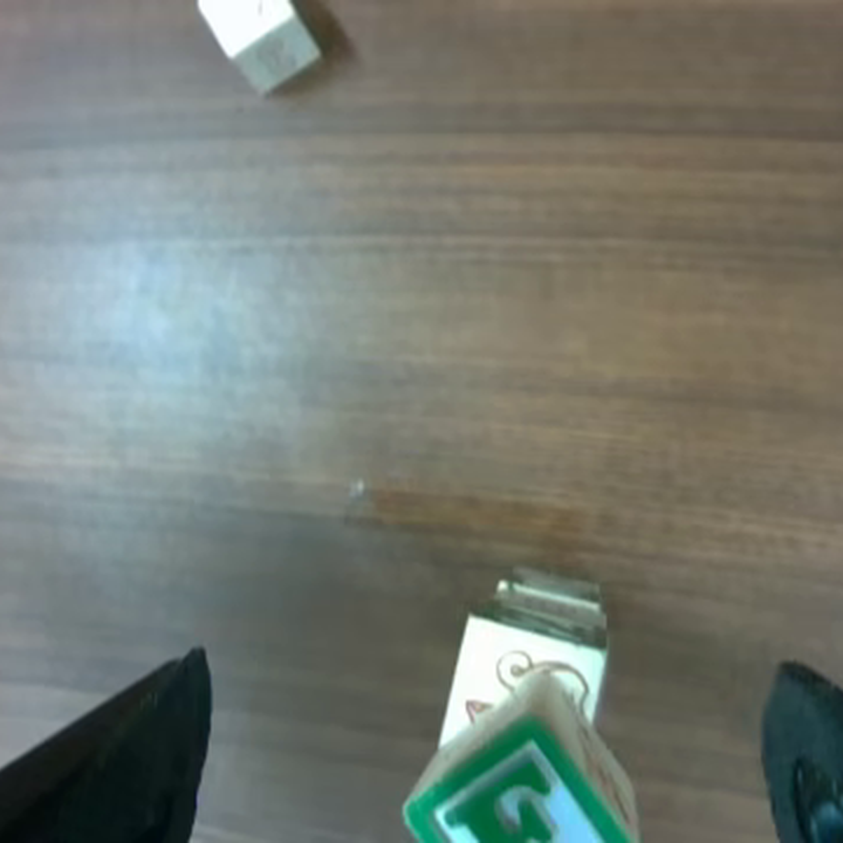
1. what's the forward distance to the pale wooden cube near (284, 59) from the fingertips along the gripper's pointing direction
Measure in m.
0.267 m
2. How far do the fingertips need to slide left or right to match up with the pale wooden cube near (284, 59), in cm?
left: 8.4 cm
